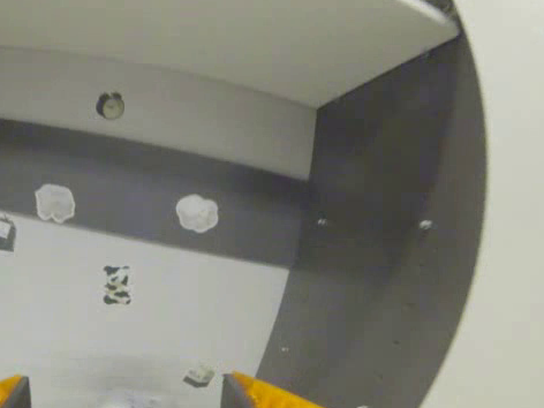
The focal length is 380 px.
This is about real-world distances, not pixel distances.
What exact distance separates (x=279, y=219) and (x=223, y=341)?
181mm

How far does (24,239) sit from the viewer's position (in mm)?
325

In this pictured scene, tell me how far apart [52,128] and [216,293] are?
280mm

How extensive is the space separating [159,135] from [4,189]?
0.183m

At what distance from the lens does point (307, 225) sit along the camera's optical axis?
0.423 metres

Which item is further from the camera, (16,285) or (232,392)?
(16,285)

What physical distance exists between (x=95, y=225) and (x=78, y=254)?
0.135 ft

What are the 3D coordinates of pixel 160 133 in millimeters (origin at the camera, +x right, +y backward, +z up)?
(-117, -382, 89)

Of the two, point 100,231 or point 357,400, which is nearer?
point 357,400

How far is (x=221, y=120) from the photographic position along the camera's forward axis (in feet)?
1.355

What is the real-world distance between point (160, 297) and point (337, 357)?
21.3cm

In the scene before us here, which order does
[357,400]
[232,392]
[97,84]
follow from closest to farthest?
1. [232,392]
2. [357,400]
3. [97,84]

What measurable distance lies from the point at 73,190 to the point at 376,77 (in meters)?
0.344

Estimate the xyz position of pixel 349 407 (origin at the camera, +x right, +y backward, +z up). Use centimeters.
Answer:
(7.9, -25.2, -17.4)

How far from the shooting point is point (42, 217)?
0.332 meters

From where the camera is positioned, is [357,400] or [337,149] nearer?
[357,400]

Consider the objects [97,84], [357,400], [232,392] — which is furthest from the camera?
[97,84]

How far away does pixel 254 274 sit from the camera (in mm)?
433

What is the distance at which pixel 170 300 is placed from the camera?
39.6 centimetres

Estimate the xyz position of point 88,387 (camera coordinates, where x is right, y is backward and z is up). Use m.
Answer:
(-0.180, -0.314, -0.228)

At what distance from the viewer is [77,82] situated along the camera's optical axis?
0.337 m

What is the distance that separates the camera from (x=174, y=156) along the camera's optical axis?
1.279 feet

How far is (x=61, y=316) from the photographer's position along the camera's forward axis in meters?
0.345
